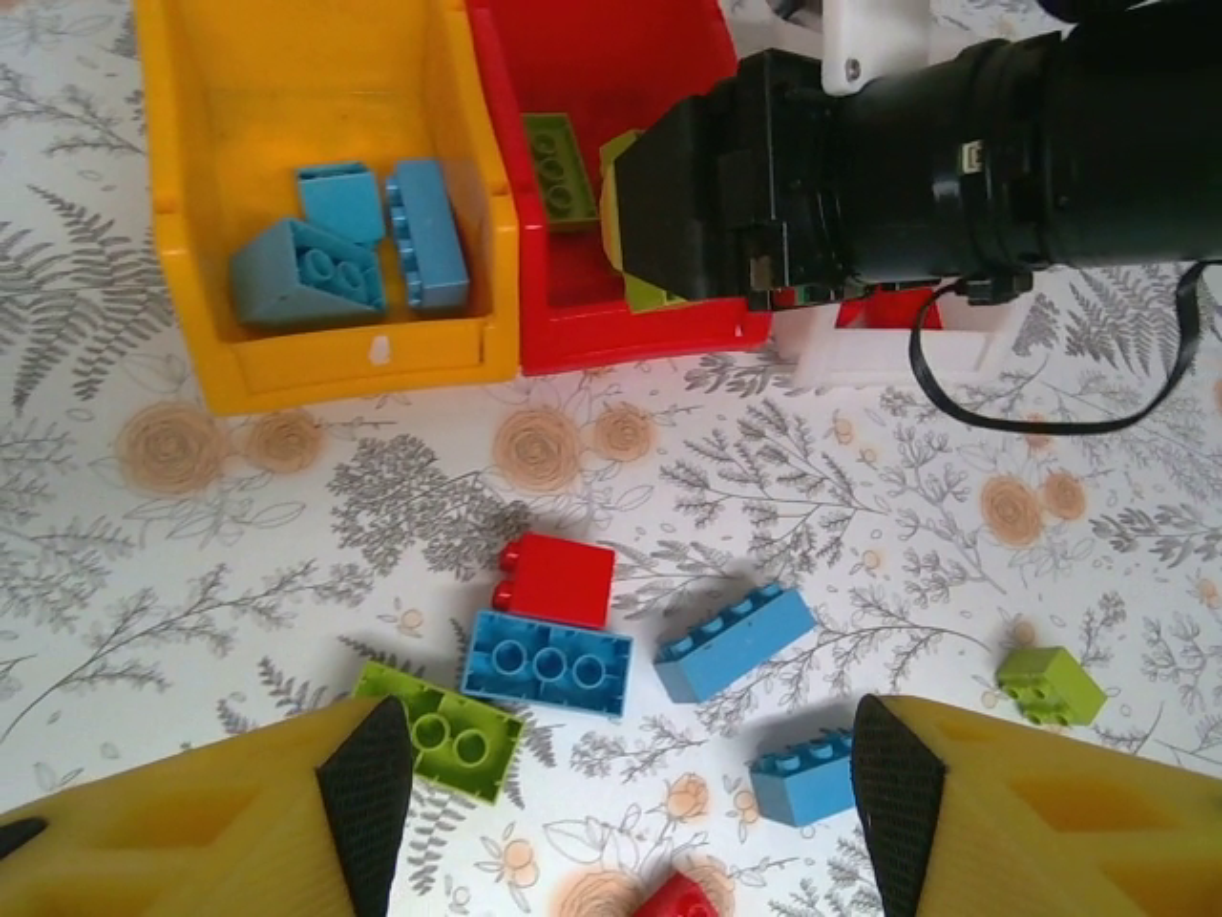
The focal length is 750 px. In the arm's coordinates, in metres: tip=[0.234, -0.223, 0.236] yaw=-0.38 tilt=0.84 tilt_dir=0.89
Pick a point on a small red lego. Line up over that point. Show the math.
Small red lego: at (558, 581)
Going straight down, the gripper lands at: (460, 727)
Gap right in the image ~ 0.034 m
Gap up in the image ~ 0.053 m
Image right, in the arm's axes = (cos(yaw), sin(yaw)) = (cos(-0.38), sin(-0.38)) = (0.929, -0.371)
Image up, in the arm's axes = (-sin(yaw), cos(yaw)) = (0.371, 0.929)
Move = gap right * image right + gap up * image up = 0.034 * (0.929, -0.371) + 0.053 * (0.371, 0.929) = (0.051, 0.037) m
New position = tip + move = (0.234, -0.223) + (0.051, 0.037) = (0.285, -0.186) m
Length of the move = sqrt(0.051**2 + 0.037**2) = 0.063 m
Already lined up (within 0.02 m)? 0.063 >= 0.02, so no
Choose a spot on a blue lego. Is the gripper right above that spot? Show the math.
Blue lego: at (707, 660)
Going straight down, the gripper lands at: (460, 727)
Gap right in the image ~ 0.095 m
Gap up in the image ~ 0.025 m
Image right, in the arm's axes = (cos(yaw), sin(yaw)) = (cos(-0.38), sin(-0.38)) = (0.929, -0.371)
Image up, in the arm's axes = (-sin(yaw), cos(yaw)) = (0.371, 0.929)
Move = gap right * image right + gap up * image up = 0.095 * (0.929, -0.371) + 0.025 * (0.371, 0.929) = (0.098, -0.012) m
New position = tip + move = (0.234, -0.223) + (0.098, -0.012) = (0.332, -0.235) m
Length of the move = sqrt(0.098**2 + (-0.012)**2) = 0.099 m
Lined up (within 0.02 m)? 0.099 >= 0.02, so no
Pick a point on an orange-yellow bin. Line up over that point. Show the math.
Orange-yellow bin: at (264, 86)
Going straight down, the gripper lands at: (460, 727)
Gap right in the image ~ -0.106 m
Gap up in the image ~ 0.283 m
Image right, in the arm's axes = (cos(yaw), sin(yaw)) = (cos(-0.38), sin(-0.38)) = (0.929, -0.371)
Image up, in the arm's axes = (-sin(yaw), cos(yaw)) = (0.371, 0.929)
Move = gap right * image right + gap up * image up = -0.106 * (0.929, -0.371) + 0.283 * (0.371, 0.929) = (0.007, 0.302) m
New position = tip + move = (0.234, -0.223) + (0.007, 0.302) = (0.241, 0.079) m
Length of the move = sqrt(0.007**2 + 0.302**2) = 0.302 m
Already lined up (within 0.02 m)? 0.302 >= 0.02, so no
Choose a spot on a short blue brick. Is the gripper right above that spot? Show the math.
Short blue brick: at (430, 262)
Going straight down, the gripper lands at: (460, 727)
Gap right in the image ~ -0.025 m
Gap up in the image ~ 0.184 m
Image right, in the arm's axes = (cos(yaw), sin(yaw)) = (cos(-0.38), sin(-0.38)) = (0.929, -0.371)
Image up, in the arm's axes = (-sin(yaw), cos(yaw)) = (0.371, 0.929)
Move = gap right * image right + gap up * image up = -0.025 * (0.929, -0.371) + 0.184 * (0.371, 0.929) = (0.045, 0.180) m
New position = tip + move = (0.234, -0.223) + (0.045, 0.180) = (0.279, -0.043) m
Length of the move = sqrt(0.045**2 + 0.180**2) = 0.186 m
Lined up (within 0.02 m)? 0.186 >= 0.02, so no
